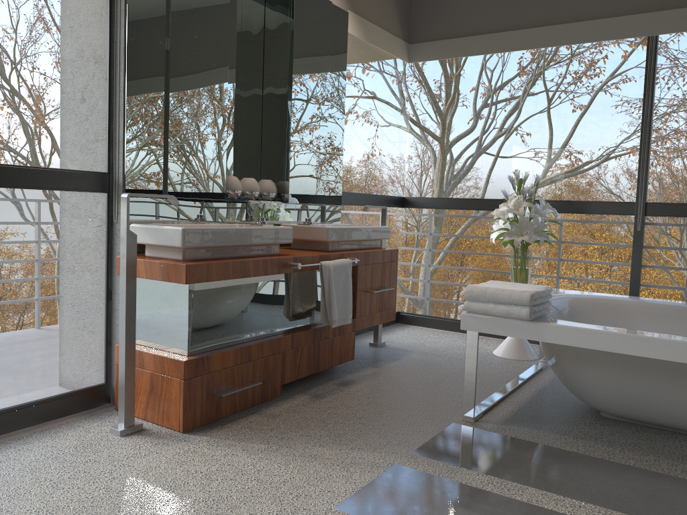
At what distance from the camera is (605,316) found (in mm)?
3428

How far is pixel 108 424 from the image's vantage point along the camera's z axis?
2.54 meters

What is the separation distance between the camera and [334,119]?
13.3ft

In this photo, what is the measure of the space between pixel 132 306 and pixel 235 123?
4.99 ft

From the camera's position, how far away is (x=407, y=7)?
190 inches

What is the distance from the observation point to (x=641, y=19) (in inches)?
156

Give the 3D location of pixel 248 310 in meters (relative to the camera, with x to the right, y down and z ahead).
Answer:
(-0.45, 0.28, 2.84)

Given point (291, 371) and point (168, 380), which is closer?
point (168, 380)

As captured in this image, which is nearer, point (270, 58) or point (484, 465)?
point (484, 465)

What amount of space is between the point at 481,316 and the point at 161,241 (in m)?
1.45

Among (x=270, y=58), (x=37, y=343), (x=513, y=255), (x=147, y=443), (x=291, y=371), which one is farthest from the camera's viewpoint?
(x=37, y=343)

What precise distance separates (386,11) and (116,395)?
3394mm

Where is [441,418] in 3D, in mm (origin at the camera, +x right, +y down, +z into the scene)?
(459, 779, 2781)

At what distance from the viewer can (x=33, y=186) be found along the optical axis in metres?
2.43

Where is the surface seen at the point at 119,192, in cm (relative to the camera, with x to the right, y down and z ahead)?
(-102, -27, 271)

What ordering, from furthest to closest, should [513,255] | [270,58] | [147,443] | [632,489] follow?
[513,255]
[270,58]
[147,443]
[632,489]

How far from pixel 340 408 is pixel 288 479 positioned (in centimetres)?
78

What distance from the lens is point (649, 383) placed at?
2568 mm

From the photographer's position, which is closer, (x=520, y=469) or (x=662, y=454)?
(x=520, y=469)

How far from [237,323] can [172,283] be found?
38cm

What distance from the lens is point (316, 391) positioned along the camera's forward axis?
10.2ft

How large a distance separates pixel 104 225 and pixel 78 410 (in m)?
3.98

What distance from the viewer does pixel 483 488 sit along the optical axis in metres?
2.08
